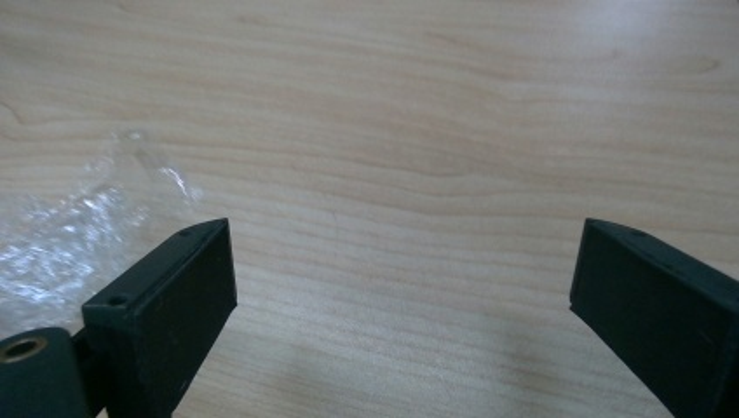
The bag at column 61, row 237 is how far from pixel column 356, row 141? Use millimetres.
127 millimetres

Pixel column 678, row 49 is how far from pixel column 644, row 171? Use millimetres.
88 millimetres

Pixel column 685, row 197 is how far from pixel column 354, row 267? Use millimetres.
130 millimetres

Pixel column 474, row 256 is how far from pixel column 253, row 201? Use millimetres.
90 millimetres

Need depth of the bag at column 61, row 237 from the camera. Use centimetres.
15.2 centimetres

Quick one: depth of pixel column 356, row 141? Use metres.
0.170 metres

